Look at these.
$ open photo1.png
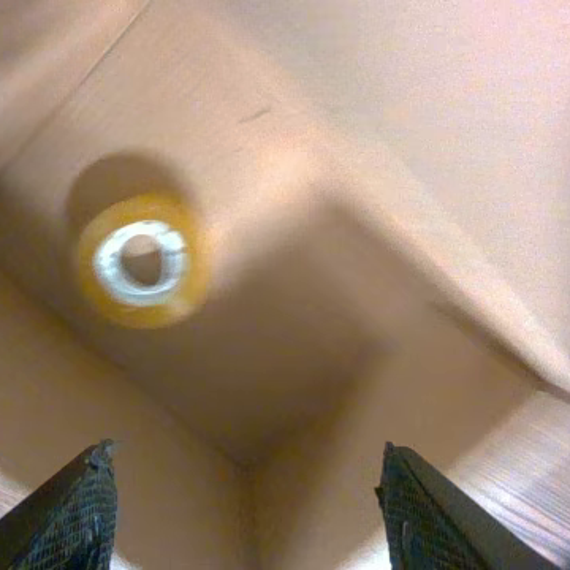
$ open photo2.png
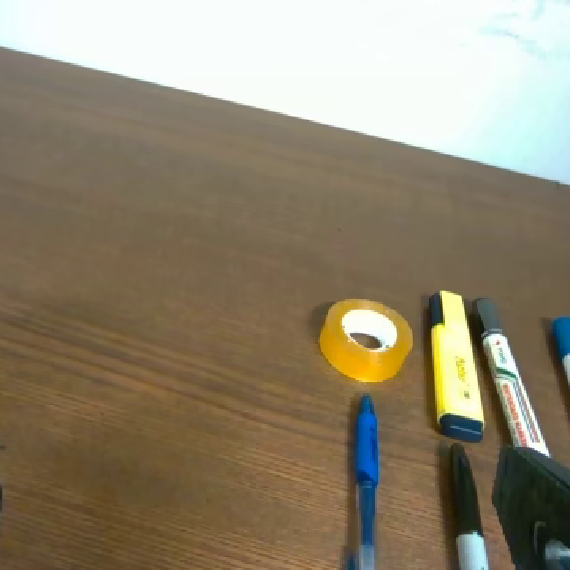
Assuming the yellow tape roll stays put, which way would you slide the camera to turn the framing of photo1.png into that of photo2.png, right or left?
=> left
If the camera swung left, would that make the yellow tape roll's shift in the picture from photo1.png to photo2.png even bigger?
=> yes
